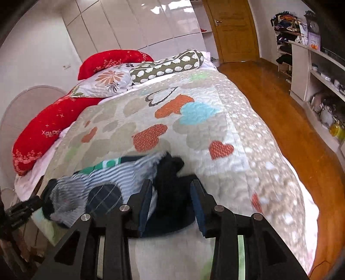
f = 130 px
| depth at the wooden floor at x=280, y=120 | 84.4 centimeters |
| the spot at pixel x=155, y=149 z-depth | 26.9 centimeters |
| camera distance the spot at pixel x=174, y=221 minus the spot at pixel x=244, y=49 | -165.2 centimeters |
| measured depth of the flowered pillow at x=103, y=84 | 65.8 centimeters |
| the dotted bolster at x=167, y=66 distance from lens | 59.3 centimeters |
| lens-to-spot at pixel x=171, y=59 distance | 61.5 centimeters |
